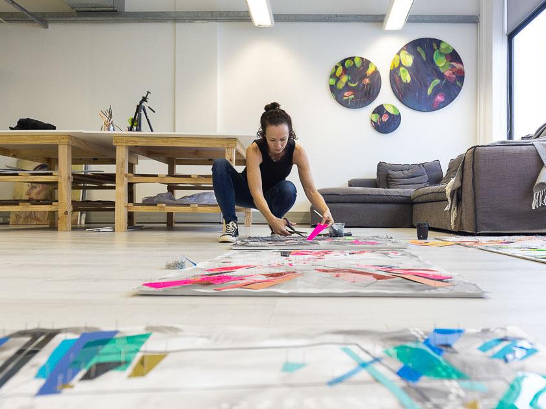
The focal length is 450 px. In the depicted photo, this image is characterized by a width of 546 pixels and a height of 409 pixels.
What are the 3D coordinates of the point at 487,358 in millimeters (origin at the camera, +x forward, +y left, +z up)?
(483, -229, -165)

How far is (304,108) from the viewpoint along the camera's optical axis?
573 cm

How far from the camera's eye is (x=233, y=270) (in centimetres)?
119

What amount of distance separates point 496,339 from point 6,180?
3.56m

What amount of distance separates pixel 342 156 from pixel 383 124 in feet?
2.06

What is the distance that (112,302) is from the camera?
0.83m

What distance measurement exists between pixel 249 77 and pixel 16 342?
552 cm

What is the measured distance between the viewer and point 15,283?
104cm

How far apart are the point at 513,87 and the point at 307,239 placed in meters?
4.36

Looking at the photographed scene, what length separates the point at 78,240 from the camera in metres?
2.49

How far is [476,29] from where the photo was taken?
5.65m

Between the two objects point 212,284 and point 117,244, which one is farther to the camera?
point 117,244

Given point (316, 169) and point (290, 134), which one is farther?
point (316, 169)

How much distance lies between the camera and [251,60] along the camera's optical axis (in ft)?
18.9

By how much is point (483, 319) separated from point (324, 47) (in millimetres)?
5464

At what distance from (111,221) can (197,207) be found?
2879 millimetres

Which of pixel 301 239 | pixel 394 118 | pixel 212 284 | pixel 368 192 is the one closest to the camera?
pixel 212 284

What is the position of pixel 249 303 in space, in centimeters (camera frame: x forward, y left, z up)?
(84, 4, -18)

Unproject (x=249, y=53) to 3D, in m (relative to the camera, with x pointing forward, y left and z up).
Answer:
(5.75, 0.29, 1.92)

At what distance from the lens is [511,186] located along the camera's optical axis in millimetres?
2841

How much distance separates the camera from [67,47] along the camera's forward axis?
5871 mm

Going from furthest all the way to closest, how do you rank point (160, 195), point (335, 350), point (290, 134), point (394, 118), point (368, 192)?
1. point (394, 118)
2. point (368, 192)
3. point (160, 195)
4. point (290, 134)
5. point (335, 350)

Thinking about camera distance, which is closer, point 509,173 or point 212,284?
point 212,284
